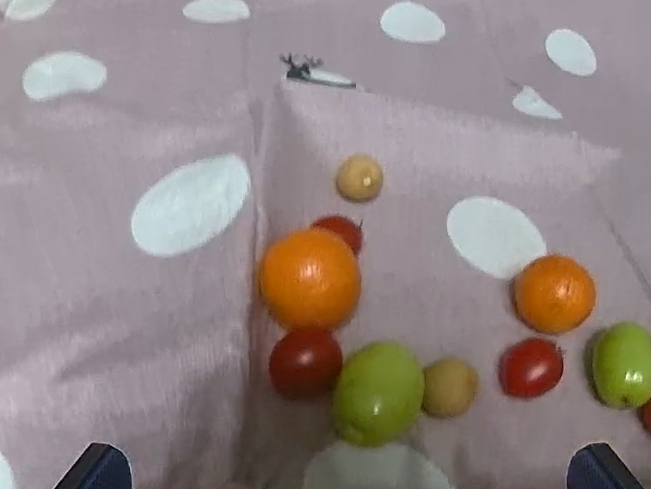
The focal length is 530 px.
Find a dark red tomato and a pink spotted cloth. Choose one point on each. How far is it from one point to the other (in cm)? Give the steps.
Dark red tomato: at (530, 368), depth ≈ 23.0 cm
Pink spotted cloth: at (14, 263), depth ≈ 22.6 cm
Gap in the image plane ≈ 25.4 cm
Depth gap = 23.0 − 22.6 = 0.4 cm
Distance = √(gap in the image plane² + depth gap²) = √(25.4² + 0.4²) = 25.4 cm
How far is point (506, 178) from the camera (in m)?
0.355
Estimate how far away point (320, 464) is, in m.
0.198
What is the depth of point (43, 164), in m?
0.274
